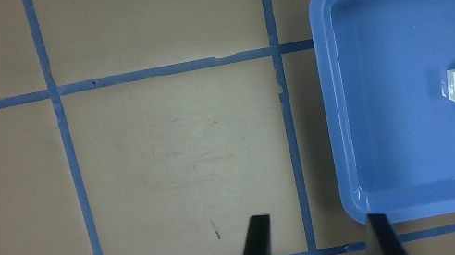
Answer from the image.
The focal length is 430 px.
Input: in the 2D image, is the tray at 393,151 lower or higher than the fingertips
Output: Higher.
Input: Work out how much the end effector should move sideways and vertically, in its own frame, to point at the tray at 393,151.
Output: Right: 4.2 in; down: 1.9 in.
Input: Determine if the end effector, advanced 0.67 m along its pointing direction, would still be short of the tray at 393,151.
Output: No.
